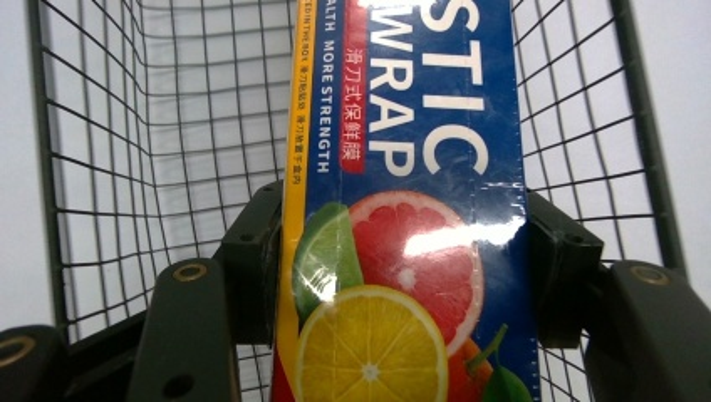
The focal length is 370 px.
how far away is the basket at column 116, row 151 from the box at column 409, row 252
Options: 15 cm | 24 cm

15 cm

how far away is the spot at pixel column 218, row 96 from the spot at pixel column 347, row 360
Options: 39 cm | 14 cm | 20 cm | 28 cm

14 cm

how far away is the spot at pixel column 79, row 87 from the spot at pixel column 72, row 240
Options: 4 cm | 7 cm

7 cm

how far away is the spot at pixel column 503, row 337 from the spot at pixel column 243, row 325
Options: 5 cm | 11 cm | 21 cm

5 cm

